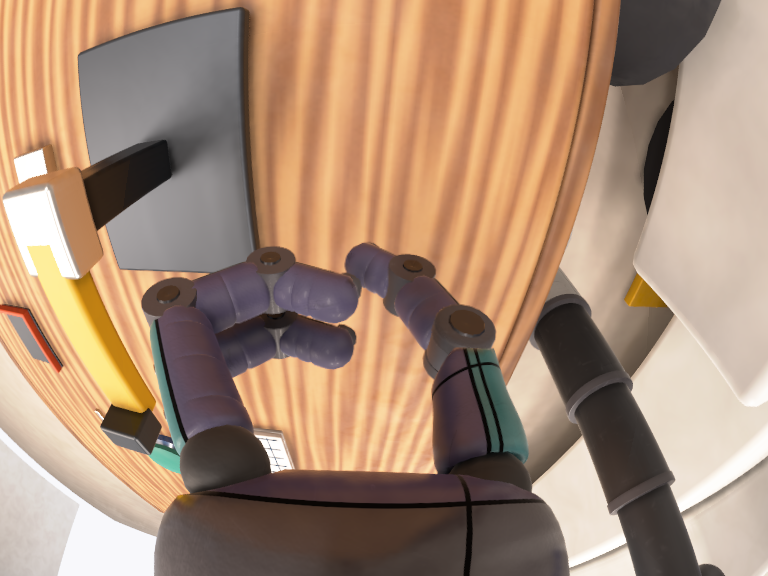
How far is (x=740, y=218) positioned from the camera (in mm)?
410

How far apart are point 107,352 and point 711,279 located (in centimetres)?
97.3

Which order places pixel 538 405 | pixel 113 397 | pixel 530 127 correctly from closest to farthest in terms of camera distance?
pixel 113 397 < pixel 530 127 < pixel 538 405

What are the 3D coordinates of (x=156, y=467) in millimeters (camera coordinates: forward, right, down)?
(555, -505, 398)

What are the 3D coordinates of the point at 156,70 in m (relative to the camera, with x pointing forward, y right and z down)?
(0.157, -0.153, -0.146)

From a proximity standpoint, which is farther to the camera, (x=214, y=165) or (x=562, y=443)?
(x=562, y=443)

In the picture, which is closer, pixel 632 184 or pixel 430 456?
pixel 430 456

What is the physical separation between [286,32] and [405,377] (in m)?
0.329

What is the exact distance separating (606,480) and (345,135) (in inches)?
21.65

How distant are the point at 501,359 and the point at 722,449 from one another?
113.0cm

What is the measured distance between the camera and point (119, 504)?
4.359 metres

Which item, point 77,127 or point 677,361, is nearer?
point 77,127

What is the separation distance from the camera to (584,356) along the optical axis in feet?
1.661

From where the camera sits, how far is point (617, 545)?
1.010m

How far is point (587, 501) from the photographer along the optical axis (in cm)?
125.3

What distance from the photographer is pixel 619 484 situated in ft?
1.115

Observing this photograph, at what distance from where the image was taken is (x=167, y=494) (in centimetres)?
67.8

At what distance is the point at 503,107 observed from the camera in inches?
7.75

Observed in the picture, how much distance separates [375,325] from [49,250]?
0.258 metres

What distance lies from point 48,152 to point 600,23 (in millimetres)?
464

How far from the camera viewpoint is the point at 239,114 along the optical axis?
0.183 m

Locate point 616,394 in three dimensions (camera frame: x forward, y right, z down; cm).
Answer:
(43.4, 37.4, 17.1)

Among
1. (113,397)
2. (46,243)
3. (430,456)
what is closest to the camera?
(46,243)
